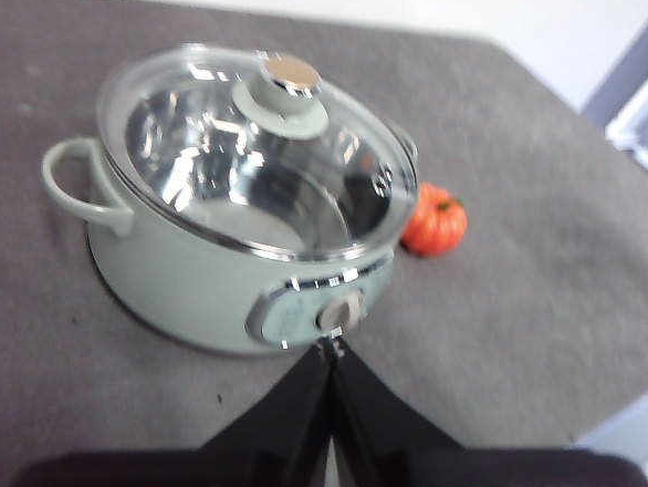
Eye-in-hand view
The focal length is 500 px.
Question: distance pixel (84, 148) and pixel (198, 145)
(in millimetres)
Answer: 127 millimeters

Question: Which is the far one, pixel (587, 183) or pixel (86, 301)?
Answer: pixel (587, 183)

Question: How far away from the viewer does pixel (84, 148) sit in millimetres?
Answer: 337 millimeters

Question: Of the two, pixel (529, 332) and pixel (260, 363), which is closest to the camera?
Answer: pixel (260, 363)

